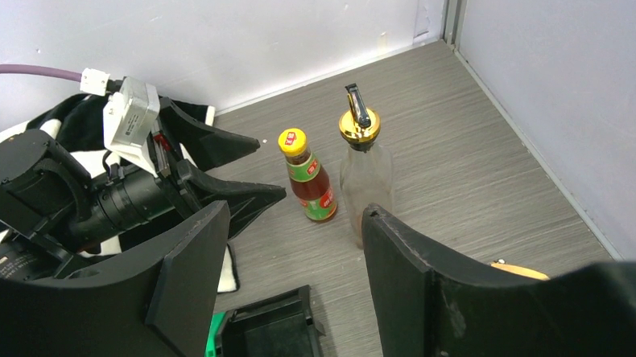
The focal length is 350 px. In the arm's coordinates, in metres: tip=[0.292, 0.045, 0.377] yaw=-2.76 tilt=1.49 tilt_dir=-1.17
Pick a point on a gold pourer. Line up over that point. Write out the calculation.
Gold pourer: at (359, 121)
Where the gripper would land: (368, 342)
Gap right in the picture ≈ 0.032 m, after correcting for the viewing angle (in raw pixels, the point is left of the landing spot)
Gap up in the picture ≈ 0.112 m
Picture right, in the arm's axes = (cos(yaw), sin(yaw)) = (cos(-2.76), sin(-2.76)) = (-0.928, -0.372)
Picture up, in the arm's axes = (-sin(yaw), cos(yaw)) = (0.372, -0.928)
Move = gap right × picture right + gap up × picture up = 0.032 × (-0.928, -0.372) + 0.112 × (0.372, -0.928) = (0.012, -0.116) m
Goal = tip + move = (0.292, 0.045) + (0.012, -0.116) = (0.304, -0.071) m
Length of the move = √(0.012² + (-0.116)²) = 0.117 m
Lined up already (within 0.02 m)? 0.117 ≥ 0.02, so no
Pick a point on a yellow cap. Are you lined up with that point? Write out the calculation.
Yellow cap: at (292, 143)
Where the gripper would land: (368, 342)
Gap right in the picture ≈ -0.046 m
Gap up in the picture ≈ 0.177 m
Picture right, in the arm's axes = (cos(yaw), sin(yaw)) = (cos(-2.76), sin(-2.76)) = (-0.928, -0.372)
Picture up, in the arm's axes = (-sin(yaw), cos(yaw)) = (0.372, -0.928)
Move = gap right × picture right + gap up × picture up = -0.046 × (-0.928, -0.372) + 0.177 × (0.372, -0.928) = (0.109, -0.147) m
Goal = tip + move = (0.292, 0.045) + (0.109, -0.147) = (0.401, -0.102) m
Length of the move = √(0.109² + (-0.147)²) = 0.183 m
Lined up (within 0.02 m)? 0.183 ≥ 0.02, so no
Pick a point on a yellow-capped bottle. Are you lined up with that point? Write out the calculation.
Yellow-capped bottle: at (309, 178)
Where the gripper would land: (368, 342)
Gap right in the picture ≈ -0.042 m
Gap up in the picture ≈ 0.168 m
Picture right, in the arm's axes = (cos(yaw), sin(yaw)) = (cos(-2.76), sin(-2.76)) = (-0.928, -0.372)
Picture up, in the arm's axes = (-sin(yaw), cos(yaw)) = (0.372, -0.928)
Move = gap right × picture right + gap up × picture up = -0.042 × (-0.928, -0.372) + 0.168 × (0.372, -0.928) = (0.101, -0.140) m
Goal = tip + move = (0.292, 0.045) + (0.101, -0.140) = (0.393, -0.095) m
Length of the move = √(0.101² + (-0.140)²) = 0.173 m
Lined up (within 0.02 m)? 0.173 ≥ 0.02, so no
